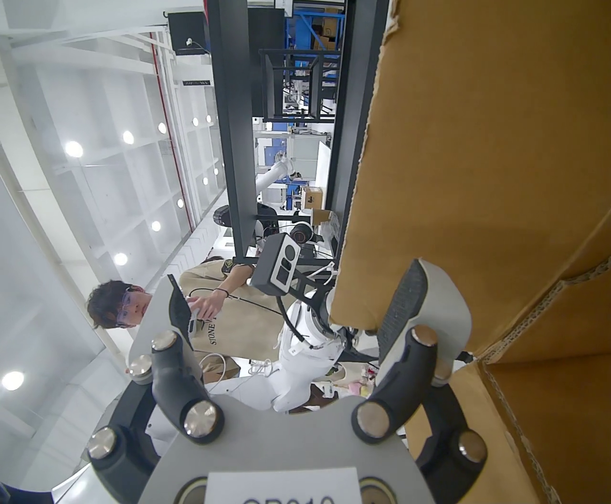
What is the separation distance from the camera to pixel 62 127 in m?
2.597

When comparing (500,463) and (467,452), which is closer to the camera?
(467,452)

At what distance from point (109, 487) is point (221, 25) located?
699 millimetres

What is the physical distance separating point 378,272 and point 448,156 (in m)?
0.083

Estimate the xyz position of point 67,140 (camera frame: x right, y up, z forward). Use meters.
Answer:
(-2.893, 1.376, 2.682)

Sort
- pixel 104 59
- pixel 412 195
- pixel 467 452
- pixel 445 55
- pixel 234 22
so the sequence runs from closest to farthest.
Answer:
pixel 467 452 → pixel 445 55 → pixel 412 195 → pixel 234 22 → pixel 104 59

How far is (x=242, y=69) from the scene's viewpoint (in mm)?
639

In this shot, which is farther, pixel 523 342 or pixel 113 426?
pixel 523 342

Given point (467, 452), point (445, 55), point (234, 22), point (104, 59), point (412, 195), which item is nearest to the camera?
point (467, 452)

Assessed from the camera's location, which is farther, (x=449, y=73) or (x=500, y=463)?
(x=500, y=463)

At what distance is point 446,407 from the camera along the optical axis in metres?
0.073

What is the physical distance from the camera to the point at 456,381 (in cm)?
19.1

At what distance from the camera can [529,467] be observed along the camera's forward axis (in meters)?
0.121

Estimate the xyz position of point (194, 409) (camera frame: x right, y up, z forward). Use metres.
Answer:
(-0.027, -0.041, 0.058)

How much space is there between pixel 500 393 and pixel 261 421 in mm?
191

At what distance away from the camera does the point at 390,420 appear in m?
0.057

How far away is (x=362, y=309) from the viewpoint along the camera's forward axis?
182 millimetres

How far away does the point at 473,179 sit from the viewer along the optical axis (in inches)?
4.71

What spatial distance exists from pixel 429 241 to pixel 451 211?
0.022 metres

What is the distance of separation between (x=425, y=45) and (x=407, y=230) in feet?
0.309

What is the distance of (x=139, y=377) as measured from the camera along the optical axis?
0.244ft

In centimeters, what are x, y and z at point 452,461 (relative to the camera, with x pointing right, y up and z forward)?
(4.3, -5.8, 5.9)

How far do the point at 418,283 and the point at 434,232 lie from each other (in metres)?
0.069
